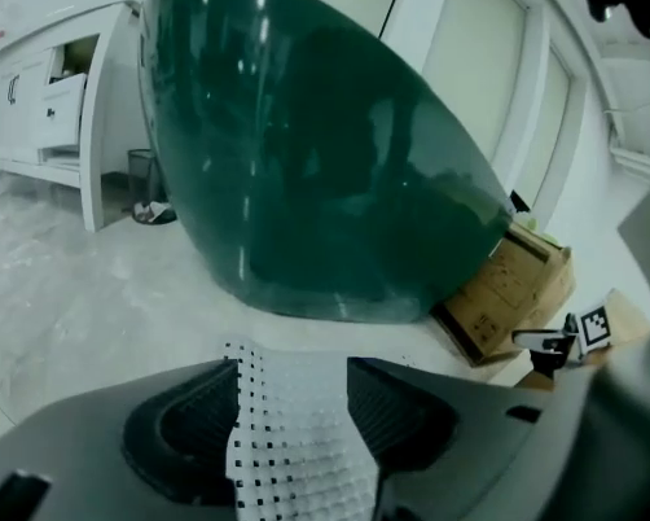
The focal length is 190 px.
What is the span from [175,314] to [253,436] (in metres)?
0.294

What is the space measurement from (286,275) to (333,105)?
30.1cm

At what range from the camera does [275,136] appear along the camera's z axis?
21.8 centimetres

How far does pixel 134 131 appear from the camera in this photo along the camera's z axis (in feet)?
1.888

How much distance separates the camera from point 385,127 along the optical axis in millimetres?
236

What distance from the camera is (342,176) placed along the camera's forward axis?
10.73 inches

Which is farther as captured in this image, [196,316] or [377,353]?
[377,353]

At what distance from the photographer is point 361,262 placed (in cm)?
40.0

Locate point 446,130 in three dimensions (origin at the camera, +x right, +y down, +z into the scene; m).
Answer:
(0.191, -0.195, 0.251)

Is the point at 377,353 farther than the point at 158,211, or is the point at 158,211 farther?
the point at 158,211

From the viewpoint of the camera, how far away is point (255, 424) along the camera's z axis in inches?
9.58

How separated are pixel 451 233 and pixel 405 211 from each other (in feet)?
0.513

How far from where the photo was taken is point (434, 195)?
12.90 inches

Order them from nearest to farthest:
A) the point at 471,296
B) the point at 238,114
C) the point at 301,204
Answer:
the point at 238,114, the point at 301,204, the point at 471,296

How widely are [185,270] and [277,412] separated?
43.5 cm

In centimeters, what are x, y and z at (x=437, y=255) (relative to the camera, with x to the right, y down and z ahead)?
(26.7, -1.1, 44.7)

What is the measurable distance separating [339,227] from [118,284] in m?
0.534

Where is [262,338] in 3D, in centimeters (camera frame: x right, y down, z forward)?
(-13.5, 17.5, 39.9)

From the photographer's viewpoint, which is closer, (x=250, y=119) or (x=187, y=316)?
(x=250, y=119)

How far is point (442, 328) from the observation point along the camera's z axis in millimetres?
747

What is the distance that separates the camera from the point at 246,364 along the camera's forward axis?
328 millimetres

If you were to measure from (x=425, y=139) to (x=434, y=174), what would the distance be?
64 millimetres

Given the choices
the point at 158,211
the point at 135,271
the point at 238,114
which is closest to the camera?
the point at 238,114
